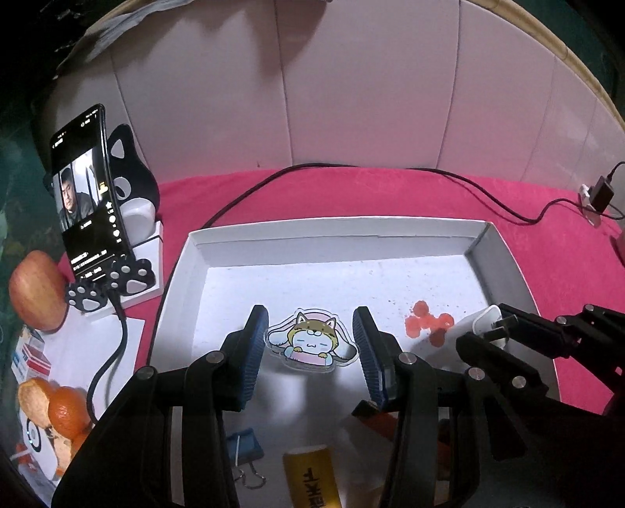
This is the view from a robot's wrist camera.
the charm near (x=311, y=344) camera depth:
0.104 metres
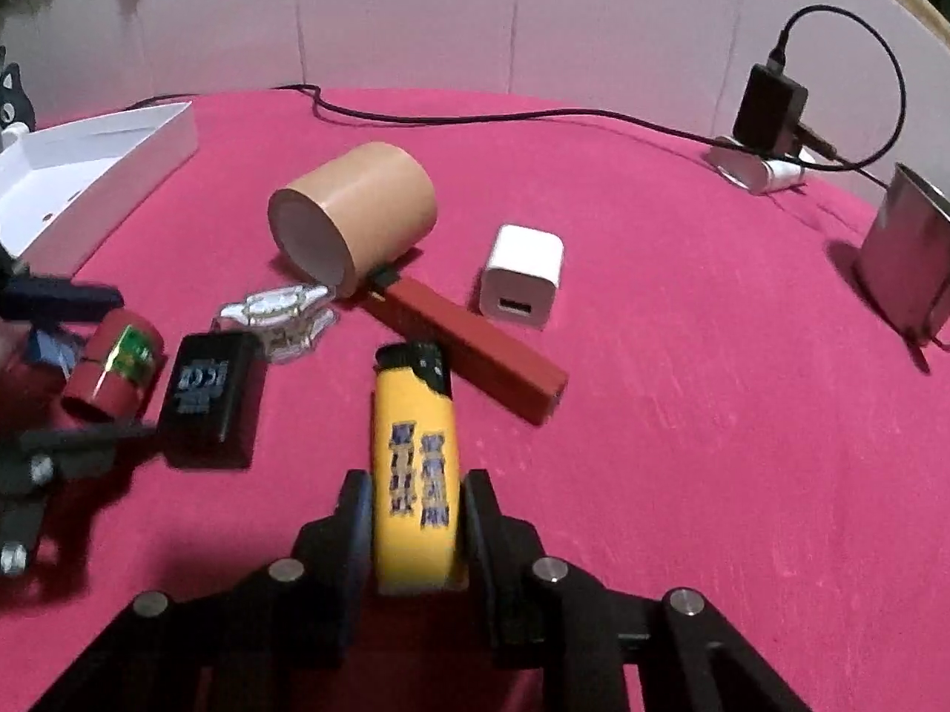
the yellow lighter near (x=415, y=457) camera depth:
0.121 metres
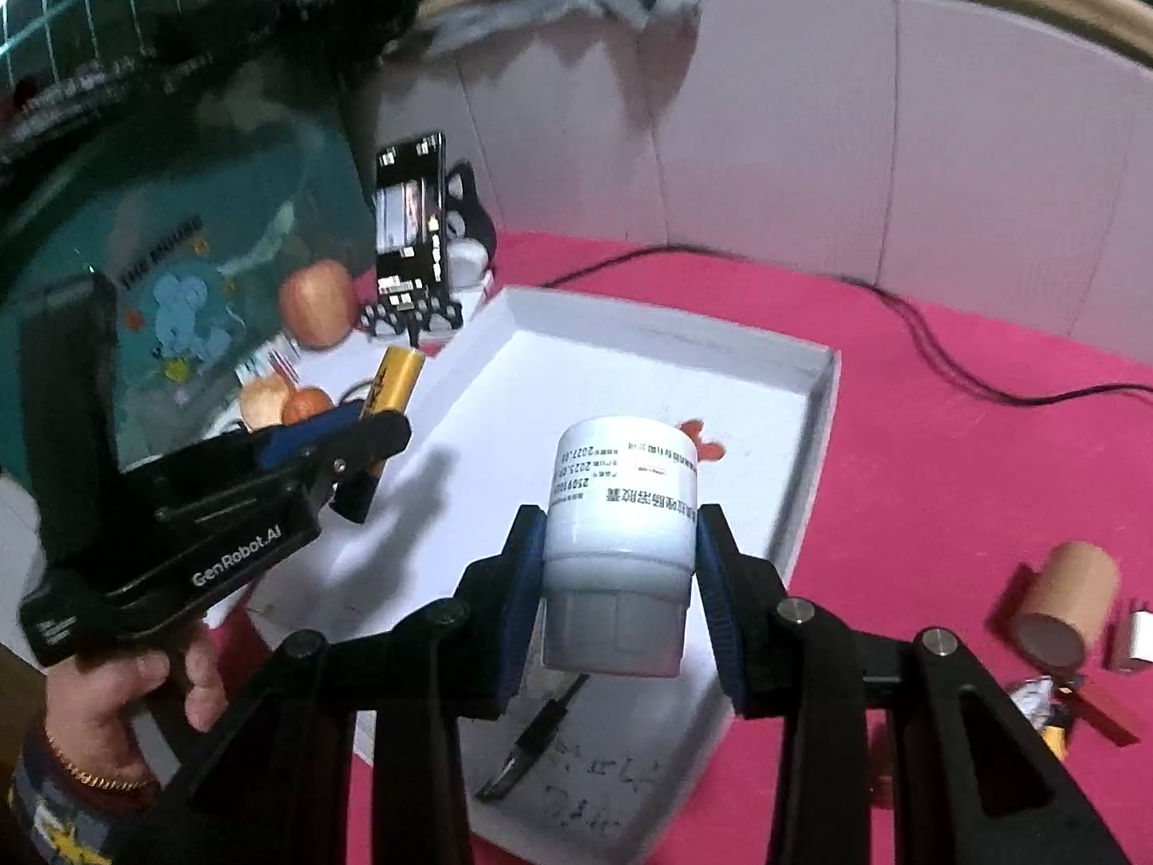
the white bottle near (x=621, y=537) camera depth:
0.099 metres
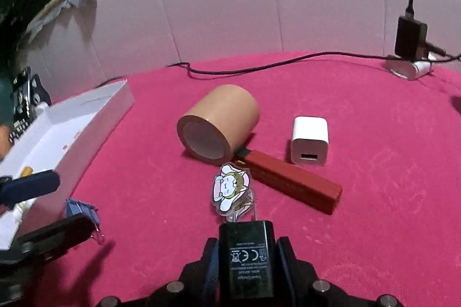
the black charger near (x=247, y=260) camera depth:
0.106 metres
